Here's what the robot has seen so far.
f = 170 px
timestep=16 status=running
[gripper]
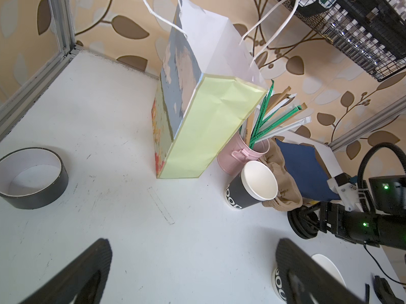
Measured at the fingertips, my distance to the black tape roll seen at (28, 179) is 36.4 cm.
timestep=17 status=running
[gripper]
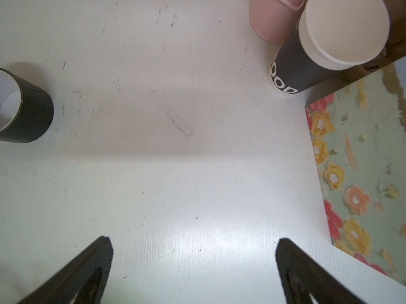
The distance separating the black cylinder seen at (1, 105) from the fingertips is 35.5 cm.
